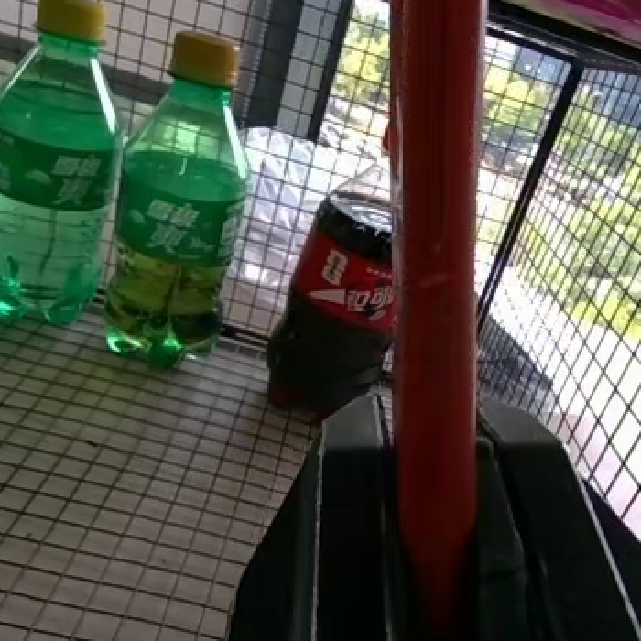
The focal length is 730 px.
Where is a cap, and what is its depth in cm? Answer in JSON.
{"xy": [202, 55], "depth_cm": 29.9}
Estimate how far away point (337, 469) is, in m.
0.070
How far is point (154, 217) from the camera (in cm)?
31.4
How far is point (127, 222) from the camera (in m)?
0.319
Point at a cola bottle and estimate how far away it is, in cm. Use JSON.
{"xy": [328, 345], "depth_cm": 32.8}
